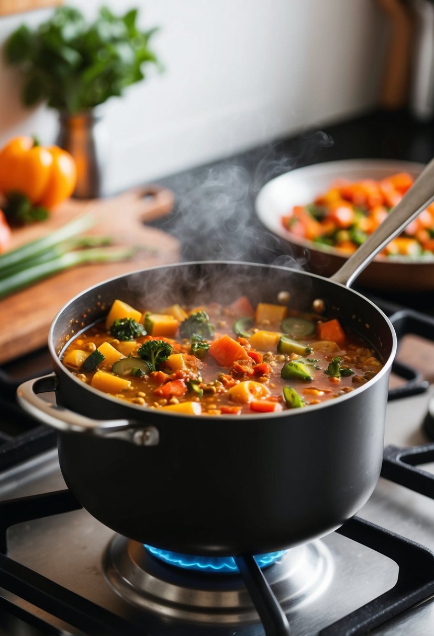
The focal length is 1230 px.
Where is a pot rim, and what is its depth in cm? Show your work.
Pixel: (228, 418)
Opposite edges: (47, 344), (394, 354)
Size in pixels = √((394 − 47)² + (354 − 344)²) = 347 px
Actual size ≈ 20.3 cm
Depth = focal length × actual size ÷ size in pixels = 1230 × 20.3 ÷ 347 = 72.0 cm
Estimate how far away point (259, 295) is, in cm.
96.5
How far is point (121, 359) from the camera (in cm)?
86.8
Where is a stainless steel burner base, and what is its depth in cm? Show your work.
Pixel: (212, 588)
Opposite edges: (107, 579), (326, 585)
Size in pixels = √((326 − 107)² + (585 − 579)²) = 219 px
Actual size ≈ 14.7 cm
Depth = focal length × actual size ÷ size in pixels = 1230 × 14.7 ÷ 219 = 82.6 cm
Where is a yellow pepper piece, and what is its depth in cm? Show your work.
Pixel: (247, 392)
Opposite edges: (227, 394), (268, 388)
Size in pixels = √((268 − 227)² + (394 − 388)²) = 41 px
Actual size ≈ 2.7 cm
Depth = focal length × actual size ÷ size in pixels = 1230 × 2.7 ÷ 41 = 81.0 cm
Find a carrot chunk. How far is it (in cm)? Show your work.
Pixel: (227, 351)
Opposite edges: (209, 347), (248, 356)
Size in pixels = √((248 − 209)² + (356 − 347)²) = 40 px
Actual size ≈ 2.8 cm
Depth = focal length × actual size ÷ size in pixels = 1230 × 2.8 ÷ 40 = 86.1 cm
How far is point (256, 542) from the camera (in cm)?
74.9
